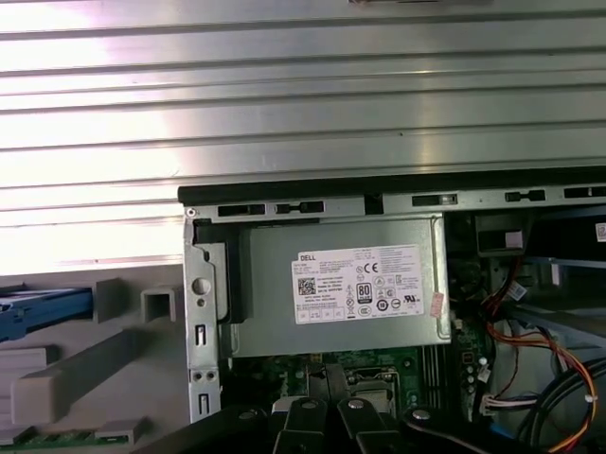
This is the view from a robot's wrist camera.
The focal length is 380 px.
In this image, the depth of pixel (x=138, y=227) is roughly 38cm.
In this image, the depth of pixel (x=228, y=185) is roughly 21cm.
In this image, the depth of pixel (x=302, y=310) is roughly 22cm.
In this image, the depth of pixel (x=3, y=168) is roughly 38cm.
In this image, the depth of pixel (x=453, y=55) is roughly 39cm.
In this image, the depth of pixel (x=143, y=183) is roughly 38cm.
